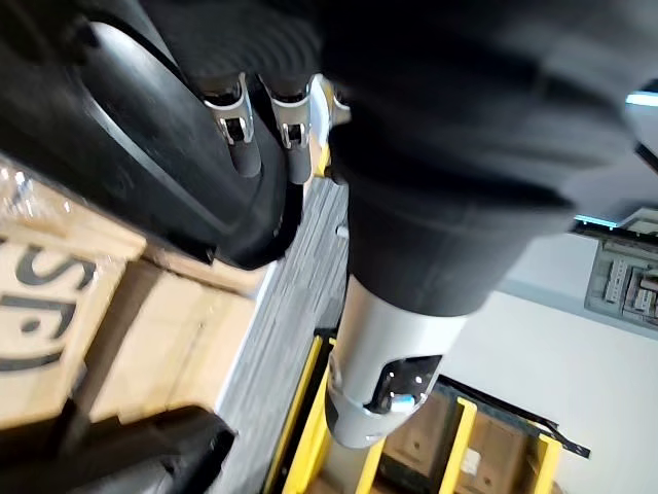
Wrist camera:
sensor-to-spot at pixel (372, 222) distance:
7 centimetres
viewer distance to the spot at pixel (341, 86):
6 centimetres
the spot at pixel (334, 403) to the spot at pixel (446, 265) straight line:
8 centimetres
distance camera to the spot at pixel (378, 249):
7 centimetres
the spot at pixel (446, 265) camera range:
7 centimetres
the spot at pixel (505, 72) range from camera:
4 centimetres
